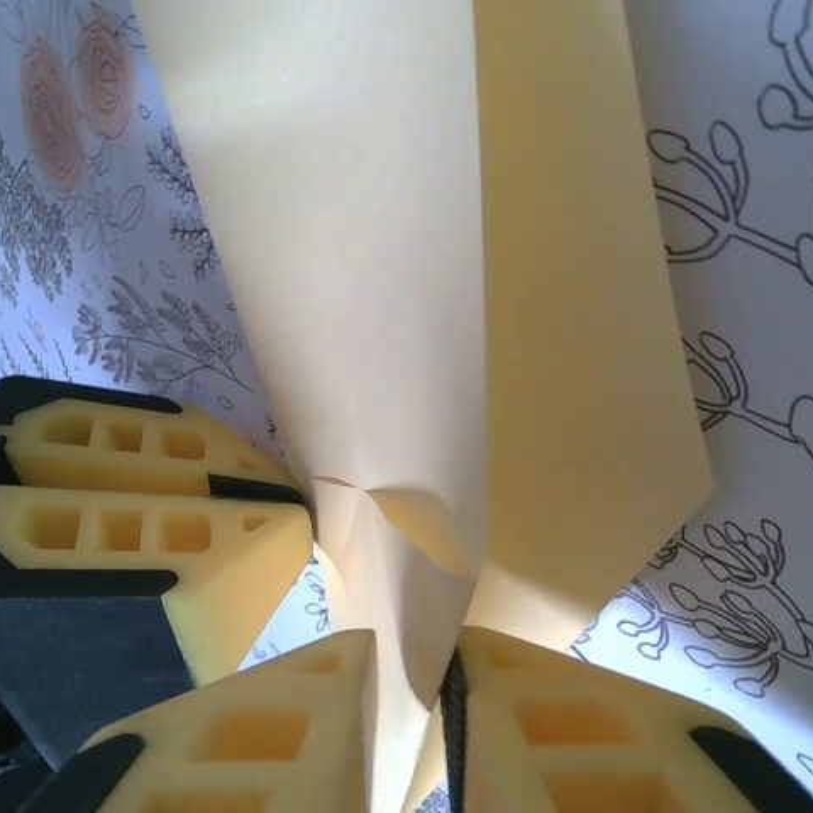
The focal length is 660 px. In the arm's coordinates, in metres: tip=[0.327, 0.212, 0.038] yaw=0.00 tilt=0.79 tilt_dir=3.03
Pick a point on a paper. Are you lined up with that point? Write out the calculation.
Paper: at (417, 256)
Spot straight below the gripper: (420, 652)
Offset right in the picture ≈ -0.011 m
Offset up in the picture ≈ 0.054 m
Picture right, in the arm's axes = (cos(yaw), sin(yaw)) = (cos(0.00), sin(0.00)) = (1.000, 0.000)
Picture up, in the arm's axes = (-sin(yaw), cos(yaw)) = (0.000, 1.000)
Move = offset right × picture right + offset up × picture up = -0.011 × (1.000, 0.000) + 0.054 × (0.000, 1.000) = (-0.011, 0.054) m
New position = tip + move = (0.327, 0.212) + (-0.011, 0.054) = (0.316, 0.266) m
Distance to move = √((-0.011)² + 0.054²) = 0.055 m
Lined up (within 0.02 m)? 0.055 ≥ 0.02, so no
